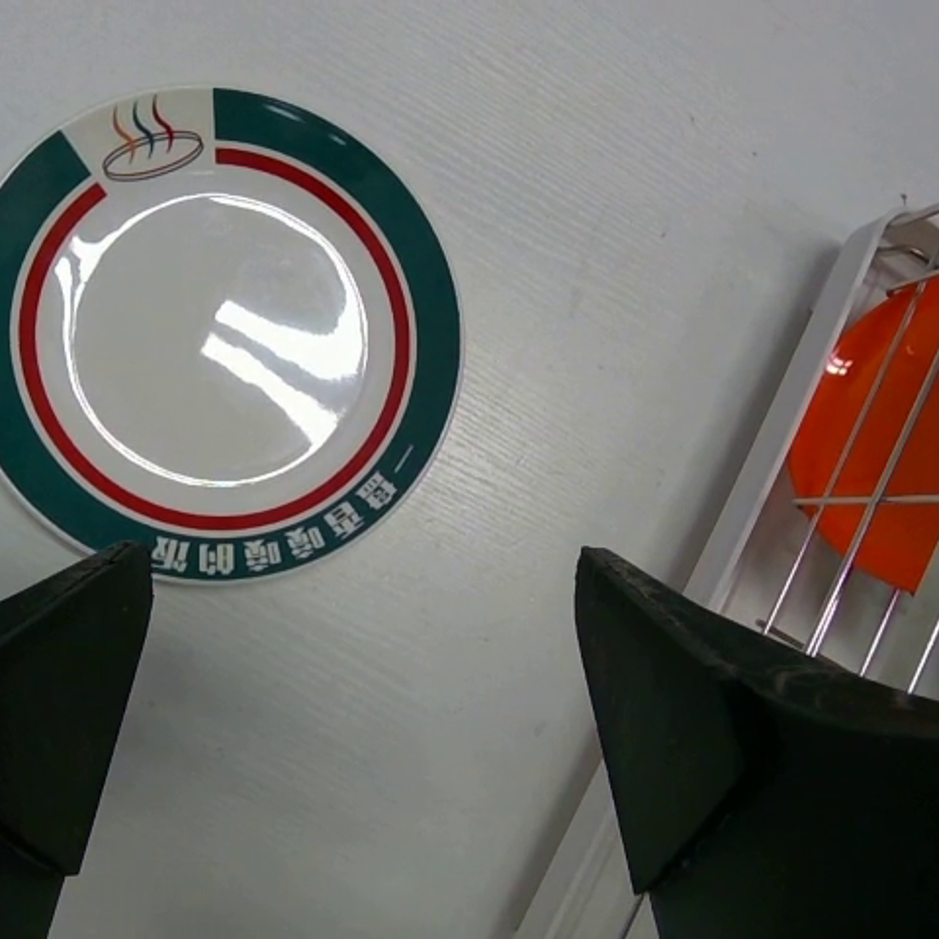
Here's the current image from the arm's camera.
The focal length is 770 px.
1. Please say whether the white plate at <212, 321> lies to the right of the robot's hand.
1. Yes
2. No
2
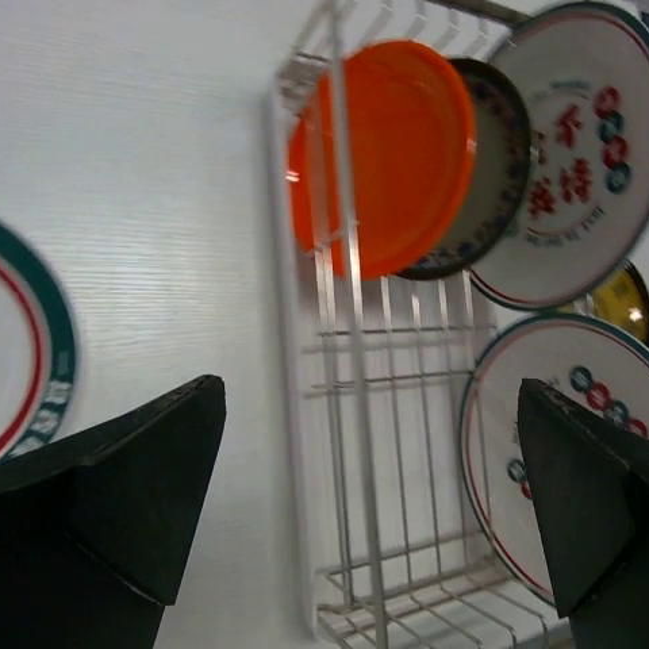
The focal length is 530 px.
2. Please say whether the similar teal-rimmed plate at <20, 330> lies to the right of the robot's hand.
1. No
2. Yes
1
